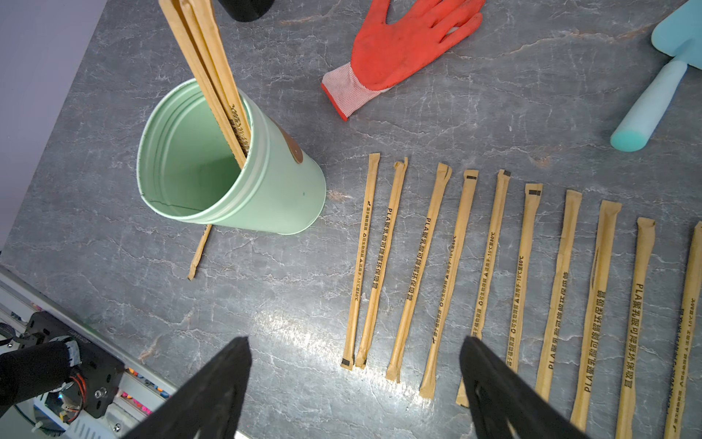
Query: How far is the mint-green cup at pixel (196, 188) from where the fingertips are? (Unit: cm) No need to be exact. Reply in plain English.
Result: Close to 20 centimeters.
